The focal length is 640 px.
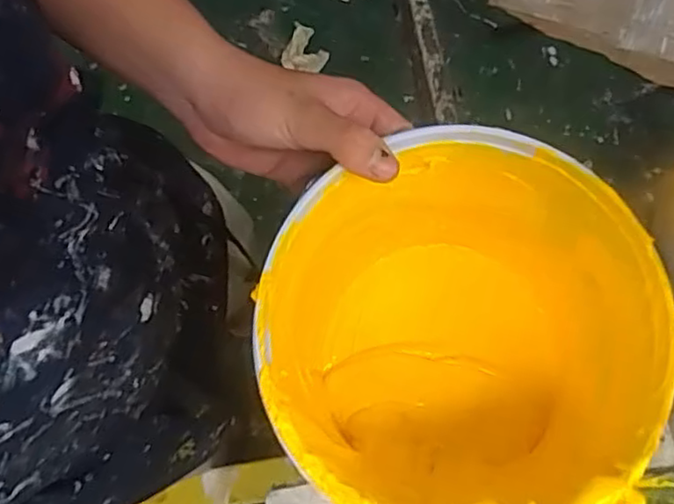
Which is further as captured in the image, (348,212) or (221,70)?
(348,212)

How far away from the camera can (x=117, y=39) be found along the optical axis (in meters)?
0.358

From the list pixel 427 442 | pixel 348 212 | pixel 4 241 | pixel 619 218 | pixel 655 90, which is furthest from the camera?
pixel 655 90

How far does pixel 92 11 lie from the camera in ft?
1.148

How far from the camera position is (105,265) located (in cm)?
36.2

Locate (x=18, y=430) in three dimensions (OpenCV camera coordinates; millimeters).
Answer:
(-153, 85, 334)

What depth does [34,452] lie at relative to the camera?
0.363 metres

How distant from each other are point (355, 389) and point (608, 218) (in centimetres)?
21.9

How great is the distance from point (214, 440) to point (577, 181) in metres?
0.425

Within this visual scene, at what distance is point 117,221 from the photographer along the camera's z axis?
1.226 ft

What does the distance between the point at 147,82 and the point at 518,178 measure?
0.222 meters

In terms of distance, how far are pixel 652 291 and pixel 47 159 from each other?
0.308m

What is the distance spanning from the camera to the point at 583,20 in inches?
67.39

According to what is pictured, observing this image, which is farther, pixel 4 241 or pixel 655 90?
pixel 655 90

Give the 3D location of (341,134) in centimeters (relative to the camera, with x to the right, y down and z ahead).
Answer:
(0.3, -6.0, 32.2)

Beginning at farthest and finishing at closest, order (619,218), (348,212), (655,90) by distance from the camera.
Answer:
(655,90) > (348,212) > (619,218)

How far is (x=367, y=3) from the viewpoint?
5.699ft

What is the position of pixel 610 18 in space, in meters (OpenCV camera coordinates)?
(0.778, -0.662, 1.704)

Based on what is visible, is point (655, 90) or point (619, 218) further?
point (655, 90)

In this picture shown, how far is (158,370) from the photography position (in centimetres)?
47.2

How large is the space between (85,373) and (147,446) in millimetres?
191

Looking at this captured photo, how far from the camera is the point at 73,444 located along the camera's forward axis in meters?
0.407

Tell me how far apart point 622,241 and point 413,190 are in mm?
129
